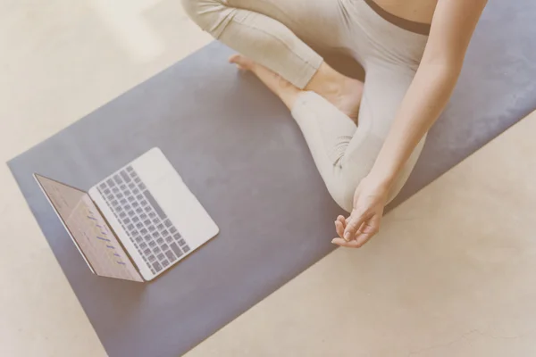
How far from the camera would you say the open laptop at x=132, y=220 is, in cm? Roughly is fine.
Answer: 189 cm
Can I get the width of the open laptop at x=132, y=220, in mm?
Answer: 307 mm
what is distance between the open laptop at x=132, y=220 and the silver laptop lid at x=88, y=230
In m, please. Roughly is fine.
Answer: 0.14 m
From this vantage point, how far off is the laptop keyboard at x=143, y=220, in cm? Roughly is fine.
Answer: 189 cm
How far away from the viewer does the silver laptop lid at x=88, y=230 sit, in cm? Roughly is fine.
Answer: 177 cm
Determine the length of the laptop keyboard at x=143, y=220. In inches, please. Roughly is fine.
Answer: 10 in
